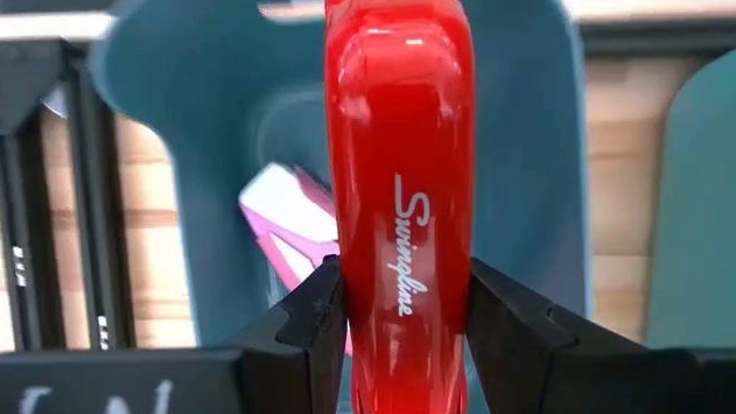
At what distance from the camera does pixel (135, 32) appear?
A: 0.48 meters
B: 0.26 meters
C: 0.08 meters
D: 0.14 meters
D
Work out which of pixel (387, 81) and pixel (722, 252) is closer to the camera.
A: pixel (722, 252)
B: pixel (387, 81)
B
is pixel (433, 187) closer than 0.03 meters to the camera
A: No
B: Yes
A
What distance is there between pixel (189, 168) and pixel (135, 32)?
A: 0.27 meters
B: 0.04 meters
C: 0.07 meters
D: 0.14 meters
C
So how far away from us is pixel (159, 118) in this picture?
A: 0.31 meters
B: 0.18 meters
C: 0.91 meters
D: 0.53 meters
B
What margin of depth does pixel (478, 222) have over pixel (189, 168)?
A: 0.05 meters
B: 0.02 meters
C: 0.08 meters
A
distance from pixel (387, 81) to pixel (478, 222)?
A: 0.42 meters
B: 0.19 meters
B
